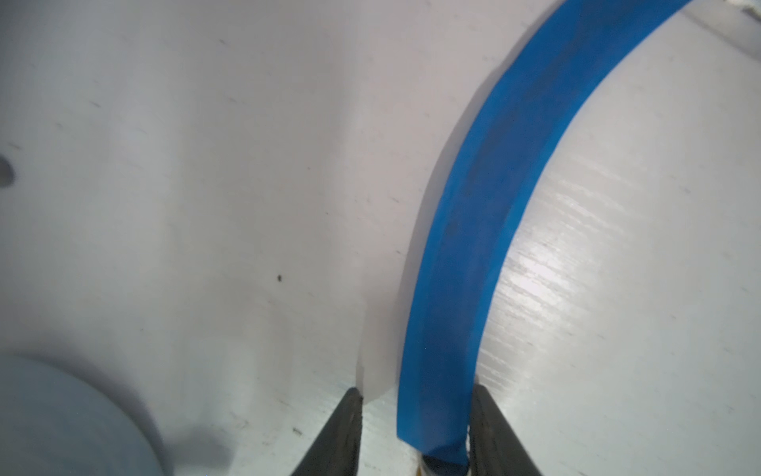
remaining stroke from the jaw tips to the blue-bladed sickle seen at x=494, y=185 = 1.0 cm.
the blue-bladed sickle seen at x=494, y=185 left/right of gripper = Right.
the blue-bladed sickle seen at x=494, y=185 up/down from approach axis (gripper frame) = 6.9 cm up.
